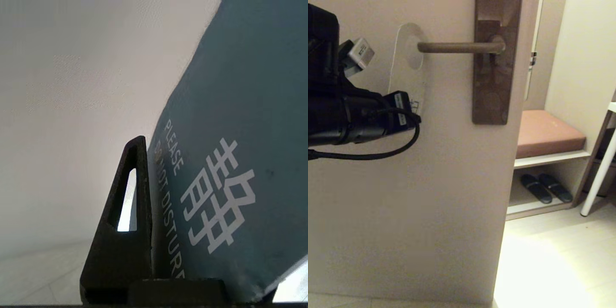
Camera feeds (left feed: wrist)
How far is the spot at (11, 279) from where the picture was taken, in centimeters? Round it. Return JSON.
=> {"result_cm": 84}
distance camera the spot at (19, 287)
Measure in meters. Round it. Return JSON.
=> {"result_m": 0.84}
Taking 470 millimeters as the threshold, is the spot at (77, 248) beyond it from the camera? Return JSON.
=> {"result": true}
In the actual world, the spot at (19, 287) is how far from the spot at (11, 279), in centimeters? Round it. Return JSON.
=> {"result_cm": 4}
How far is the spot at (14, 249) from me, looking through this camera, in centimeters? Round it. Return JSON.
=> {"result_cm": 75}
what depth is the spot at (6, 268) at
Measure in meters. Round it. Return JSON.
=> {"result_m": 0.84}
